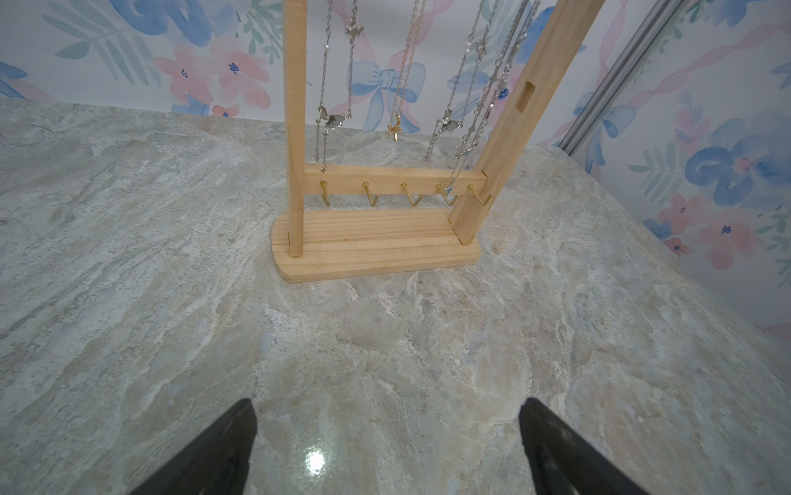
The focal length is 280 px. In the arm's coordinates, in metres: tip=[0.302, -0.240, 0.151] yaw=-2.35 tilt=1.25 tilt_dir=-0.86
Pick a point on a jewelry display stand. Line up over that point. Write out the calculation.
Jewelry display stand: pixel (328, 244)
Going straight down, the gripper lands at: (344, 473)
Offset right in the image ≈ -0.041 m
Offset up in the image ≈ 0.185 m
Image right, in the arm's axes = (cos(yaw), sin(yaw)) = (cos(-2.35), sin(-2.35)) = (-0.703, -0.711)
Image up, in the arm's axes = (-sin(yaw), cos(yaw)) = (0.711, -0.703)
Move = offset right × image right + offset up × image up = -0.041 × (-0.703, -0.711) + 0.185 × (0.711, -0.703) = (0.160, -0.101) m
Target = tip + move = (0.302, -0.240) + (0.160, -0.101) = (0.462, -0.341) m
Length of the move = √(0.160² + (-0.101)²) = 0.189 m
Lined up already (within 0.02 m)? 0.189 ≥ 0.02, so no
